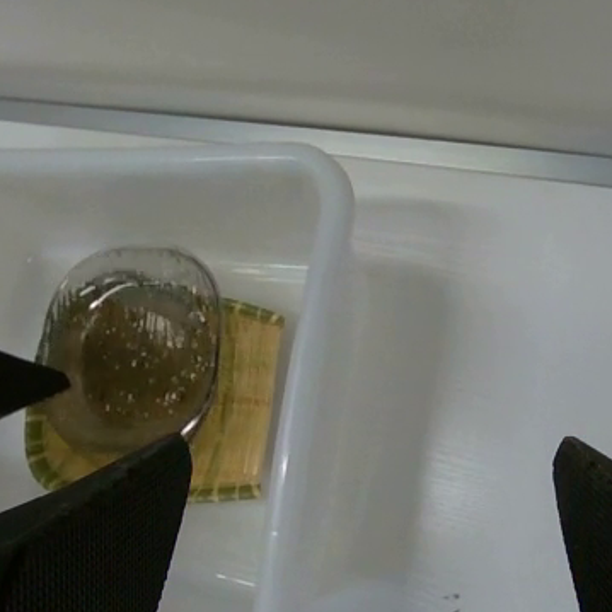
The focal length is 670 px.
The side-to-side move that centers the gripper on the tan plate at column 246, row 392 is 0.102 m left.
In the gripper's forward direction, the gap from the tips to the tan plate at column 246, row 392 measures 0.207 m.
